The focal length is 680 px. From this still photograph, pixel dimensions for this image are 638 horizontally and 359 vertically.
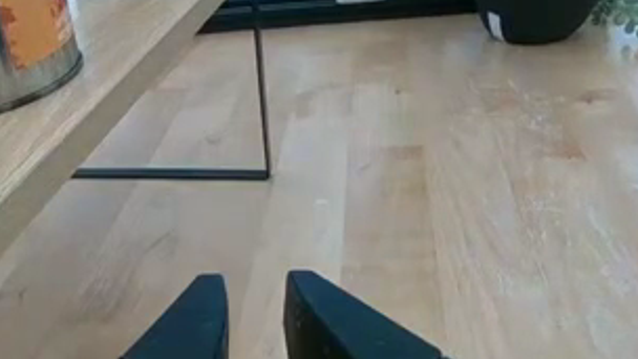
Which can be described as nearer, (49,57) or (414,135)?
(49,57)

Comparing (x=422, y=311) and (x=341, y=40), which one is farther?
(x=341, y=40)

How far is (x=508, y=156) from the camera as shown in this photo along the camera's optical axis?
454 millimetres

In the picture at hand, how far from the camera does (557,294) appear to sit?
33.8 cm

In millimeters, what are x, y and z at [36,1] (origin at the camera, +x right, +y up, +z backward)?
(-84, 54, -192)

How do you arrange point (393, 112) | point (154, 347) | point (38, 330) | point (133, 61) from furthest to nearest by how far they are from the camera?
1. point (393, 112)
2. point (38, 330)
3. point (133, 61)
4. point (154, 347)

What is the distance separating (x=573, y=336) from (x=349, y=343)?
25.9cm

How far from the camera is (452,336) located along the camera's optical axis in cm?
31.5

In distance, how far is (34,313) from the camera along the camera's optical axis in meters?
0.335

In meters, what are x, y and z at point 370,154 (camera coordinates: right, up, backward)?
(0.032, 0.017, -0.468)

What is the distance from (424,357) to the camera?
0.078 metres

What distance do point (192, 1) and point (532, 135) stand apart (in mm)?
270

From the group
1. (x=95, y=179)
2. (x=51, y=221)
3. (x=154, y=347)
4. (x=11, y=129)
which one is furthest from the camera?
(x=95, y=179)

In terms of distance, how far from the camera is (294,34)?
0.702 m

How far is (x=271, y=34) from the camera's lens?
0.709m

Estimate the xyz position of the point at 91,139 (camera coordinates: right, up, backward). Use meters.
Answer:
(-0.067, 0.012, -0.194)

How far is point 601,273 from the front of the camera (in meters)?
0.349

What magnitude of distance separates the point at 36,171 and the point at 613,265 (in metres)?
0.286

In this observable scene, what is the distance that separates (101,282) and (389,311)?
0.152 meters

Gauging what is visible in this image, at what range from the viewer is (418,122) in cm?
50.4

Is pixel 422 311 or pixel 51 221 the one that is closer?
pixel 422 311

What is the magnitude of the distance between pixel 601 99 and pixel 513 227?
0.176 metres

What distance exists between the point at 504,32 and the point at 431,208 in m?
0.274
